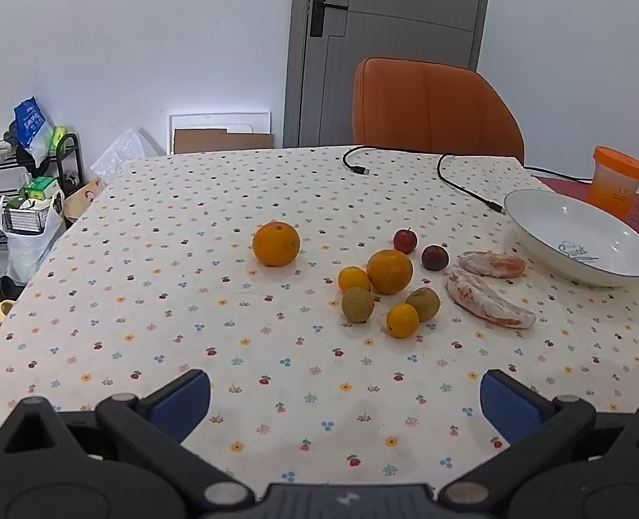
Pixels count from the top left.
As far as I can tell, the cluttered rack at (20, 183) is one thousand five hundred eighty-two millimetres from the camera.
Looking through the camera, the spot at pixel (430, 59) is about one thousand seven hundred sixteen millimetres away.
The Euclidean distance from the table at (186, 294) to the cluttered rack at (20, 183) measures one thousand eight hundred seventy-six millimetres.
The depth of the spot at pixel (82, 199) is one thousand five hundred ninety-six millimetres.
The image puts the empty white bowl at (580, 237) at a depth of four hundred sixty-two millimetres.
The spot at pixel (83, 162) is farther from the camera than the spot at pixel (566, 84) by five hundred eighty-eight millimetres.
